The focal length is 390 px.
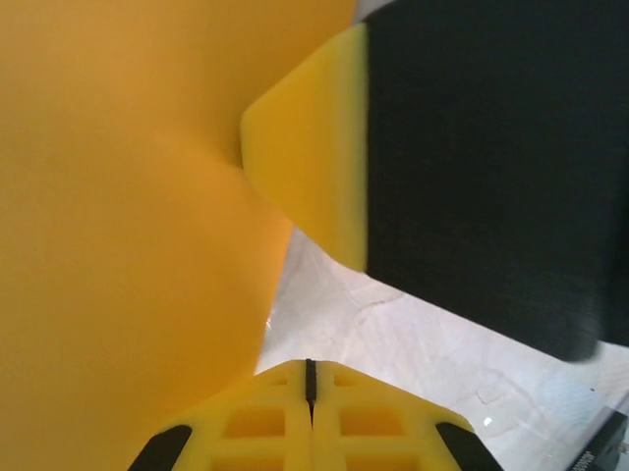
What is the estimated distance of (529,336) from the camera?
52 mm

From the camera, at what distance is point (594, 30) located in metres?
0.040

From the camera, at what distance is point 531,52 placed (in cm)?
4.2

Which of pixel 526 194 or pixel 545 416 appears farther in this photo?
pixel 545 416

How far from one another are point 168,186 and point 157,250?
0.013 meters

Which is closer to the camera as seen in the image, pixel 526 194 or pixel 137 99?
pixel 526 194

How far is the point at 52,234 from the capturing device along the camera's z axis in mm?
68

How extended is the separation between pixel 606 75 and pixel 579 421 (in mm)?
359

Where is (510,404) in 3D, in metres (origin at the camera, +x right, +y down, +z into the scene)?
(0.112, 0.093, 0.211)

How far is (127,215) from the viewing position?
7.4 centimetres

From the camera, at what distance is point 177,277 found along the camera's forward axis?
0.083 m

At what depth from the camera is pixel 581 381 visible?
0.280 metres

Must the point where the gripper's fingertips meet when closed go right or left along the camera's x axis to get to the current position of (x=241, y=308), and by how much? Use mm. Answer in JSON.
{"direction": "left", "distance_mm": 17}

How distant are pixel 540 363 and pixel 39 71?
26.1cm

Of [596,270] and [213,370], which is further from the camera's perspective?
[213,370]

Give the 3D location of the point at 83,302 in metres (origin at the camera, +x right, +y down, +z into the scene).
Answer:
(-0.043, 0.013, 0.073)

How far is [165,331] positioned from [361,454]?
4.9 centimetres

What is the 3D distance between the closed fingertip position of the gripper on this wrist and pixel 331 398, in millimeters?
24

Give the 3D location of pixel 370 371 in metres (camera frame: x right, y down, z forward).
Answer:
(0.021, 0.046, 0.130)

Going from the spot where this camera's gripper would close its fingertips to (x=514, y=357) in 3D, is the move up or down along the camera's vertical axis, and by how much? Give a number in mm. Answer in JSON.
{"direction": "down", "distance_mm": 28}

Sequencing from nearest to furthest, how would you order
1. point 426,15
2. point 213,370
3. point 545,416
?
1. point 426,15
2. point 213,370
3. point 545,416

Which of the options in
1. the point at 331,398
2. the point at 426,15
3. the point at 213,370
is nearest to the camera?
the point at 426,15

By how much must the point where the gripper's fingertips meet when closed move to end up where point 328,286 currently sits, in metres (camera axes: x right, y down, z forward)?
(0.005, -0.021, 0.017)

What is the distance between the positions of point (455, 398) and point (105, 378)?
0.148 m

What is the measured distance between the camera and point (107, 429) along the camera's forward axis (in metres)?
0.082

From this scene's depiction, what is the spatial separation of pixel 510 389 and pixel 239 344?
17.6 cm

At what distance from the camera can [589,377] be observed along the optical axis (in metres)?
0.291
